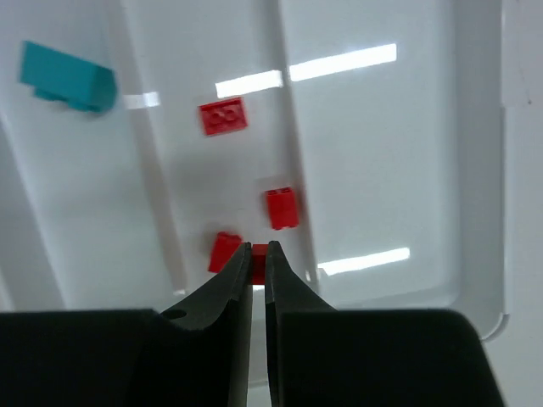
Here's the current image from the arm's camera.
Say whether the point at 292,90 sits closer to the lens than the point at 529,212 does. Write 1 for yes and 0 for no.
1
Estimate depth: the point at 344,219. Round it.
21cm
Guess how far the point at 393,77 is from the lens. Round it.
19cm
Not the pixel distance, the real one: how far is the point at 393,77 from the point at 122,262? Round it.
20cm
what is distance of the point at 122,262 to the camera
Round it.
21cm
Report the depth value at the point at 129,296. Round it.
21cm
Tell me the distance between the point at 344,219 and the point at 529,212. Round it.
13cm
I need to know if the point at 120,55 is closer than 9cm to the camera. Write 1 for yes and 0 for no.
0
